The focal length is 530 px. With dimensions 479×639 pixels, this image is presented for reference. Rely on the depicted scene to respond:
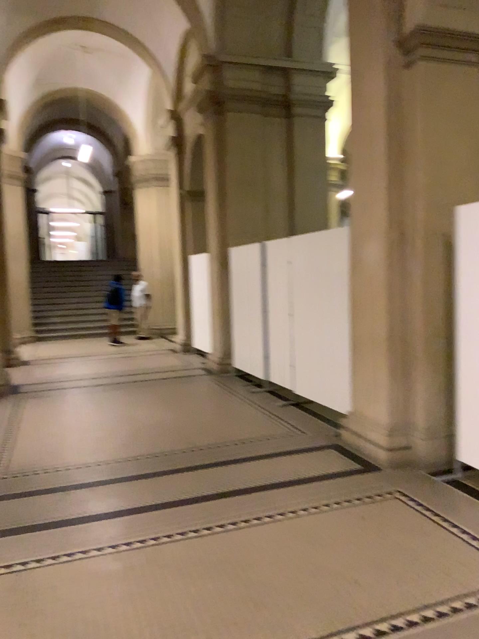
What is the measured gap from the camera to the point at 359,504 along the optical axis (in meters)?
3.46

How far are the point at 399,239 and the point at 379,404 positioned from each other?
52.3 inches

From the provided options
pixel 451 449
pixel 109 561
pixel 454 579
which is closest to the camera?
pixel 454 579

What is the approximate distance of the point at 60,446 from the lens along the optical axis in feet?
15.7

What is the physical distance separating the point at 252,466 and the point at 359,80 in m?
3.13

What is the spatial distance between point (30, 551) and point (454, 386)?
10.1ft

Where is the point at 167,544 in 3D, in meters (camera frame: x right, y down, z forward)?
(-0.41, 1.28, 3.00)

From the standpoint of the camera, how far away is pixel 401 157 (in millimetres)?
4020

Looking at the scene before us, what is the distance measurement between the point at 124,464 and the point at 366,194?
115 inches

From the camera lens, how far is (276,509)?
341 cm

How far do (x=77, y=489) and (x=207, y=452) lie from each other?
45.1 inches

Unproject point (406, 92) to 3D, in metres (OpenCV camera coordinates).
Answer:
(1.22, -1.66, 3.90)

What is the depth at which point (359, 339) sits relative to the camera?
174 inches

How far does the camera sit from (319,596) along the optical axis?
97.3 inches

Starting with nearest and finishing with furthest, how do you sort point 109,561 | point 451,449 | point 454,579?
point 454,579 < point 109,561 < point 451,449

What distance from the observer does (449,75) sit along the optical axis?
12.7ft

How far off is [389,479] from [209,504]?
4.39ft

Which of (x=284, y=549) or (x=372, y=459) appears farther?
(x=372, y=459)

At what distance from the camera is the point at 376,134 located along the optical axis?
4.11 meters

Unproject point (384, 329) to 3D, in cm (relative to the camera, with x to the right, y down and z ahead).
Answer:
(114, 9, 422)

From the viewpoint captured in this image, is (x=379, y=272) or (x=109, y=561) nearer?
(x=109, y=561)

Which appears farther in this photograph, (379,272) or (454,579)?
(379,272)

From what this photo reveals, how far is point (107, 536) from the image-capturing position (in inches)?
122
